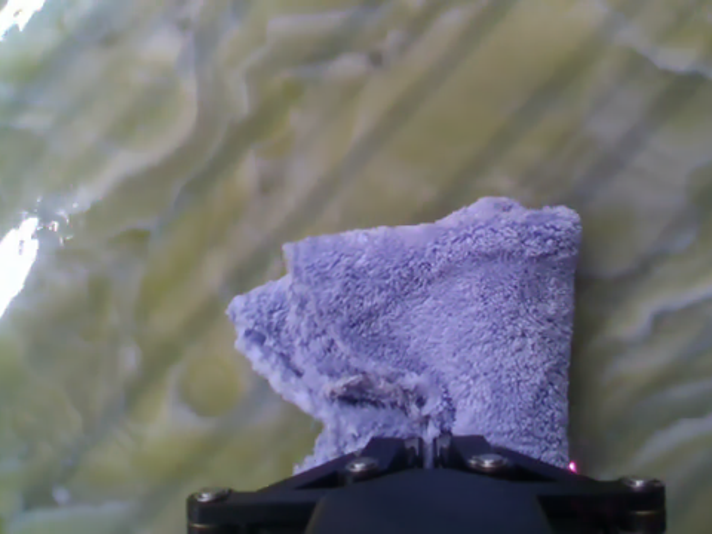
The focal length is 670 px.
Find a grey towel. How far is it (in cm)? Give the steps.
Position in the image: (407, 334)
Endpoints: (238, 336), (572, 330)
Size in the image = sqrt((572 - 238)^2 + (336 - 330)^2) = 334 px
Real size ≈ 11.7 cm
Distance = focal length * real size / size in the image = 670 * 11.7 / 334 = 23.5 cm
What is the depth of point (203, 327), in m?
0.286
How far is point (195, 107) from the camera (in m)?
0.285
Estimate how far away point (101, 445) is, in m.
0.287
